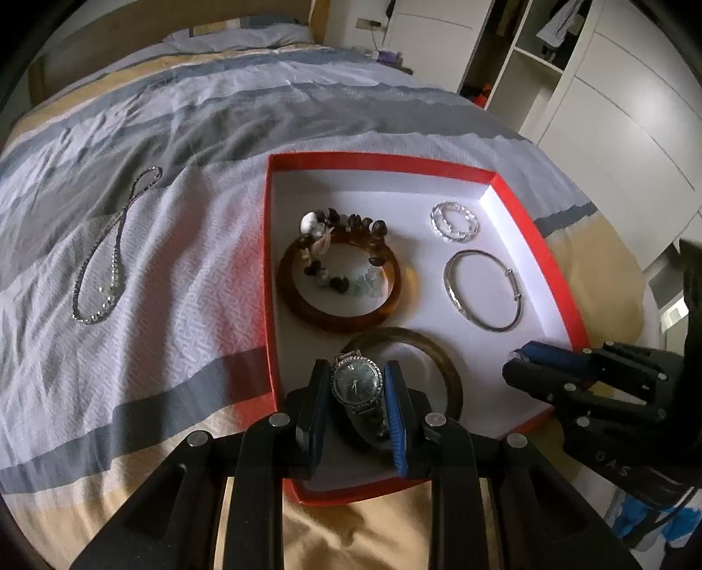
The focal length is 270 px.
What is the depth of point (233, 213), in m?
0.18
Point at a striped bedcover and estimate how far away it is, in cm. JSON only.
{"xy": [276, 99], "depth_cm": 31.4}
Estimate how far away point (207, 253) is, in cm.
15.7
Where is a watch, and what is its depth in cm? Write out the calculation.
Position in the image: (356, 379)
Opposite edges: (352, 411), (361, 354)
Size in the image = sqrt((361 - 352)^2 + (411 - 354)^2) = 58 px
Actual size: about 2.5 cm
Depth = focal length * actual size / size in the image = 270 * 2.5 / 58 = 11.6 cm
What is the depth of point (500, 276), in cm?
19.8
